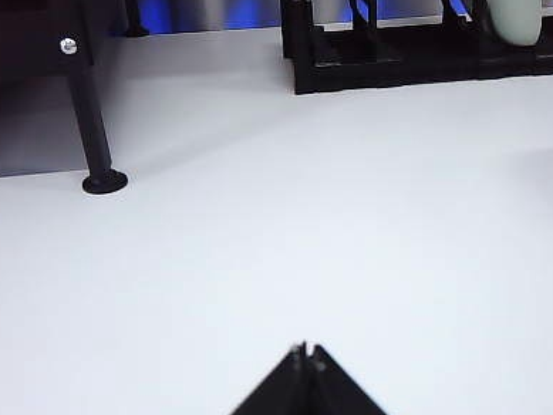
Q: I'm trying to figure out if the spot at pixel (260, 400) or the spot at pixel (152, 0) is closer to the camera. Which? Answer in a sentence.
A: Between the spot at pixel (260, 400) and the spot at pixel (152, 0), the lens is nearest to the spot at pixel (260, 400).
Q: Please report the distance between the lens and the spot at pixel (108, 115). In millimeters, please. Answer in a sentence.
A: The photo places the spot at pixel (108, 115) at a depth of 528 mm.
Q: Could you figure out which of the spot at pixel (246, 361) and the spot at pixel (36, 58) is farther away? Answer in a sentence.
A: Of the spot at pixel (246, 361) and the spot at pixel (36, 58), the one with the larger depth is the spot at pixel (36, 58).
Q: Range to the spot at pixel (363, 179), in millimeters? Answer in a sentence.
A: The photo places the spot at pixel (363, 179) at a depth of 414 mm.
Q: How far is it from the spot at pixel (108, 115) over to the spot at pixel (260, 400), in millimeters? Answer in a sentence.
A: The spot at pixel (260, 400) lies at a distance from the spot at pixel (108, 115) of about 458 mm.
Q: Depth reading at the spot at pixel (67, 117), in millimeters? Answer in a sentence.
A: The camera is separated from the spot at pixel (67, 117) by 527 mm.
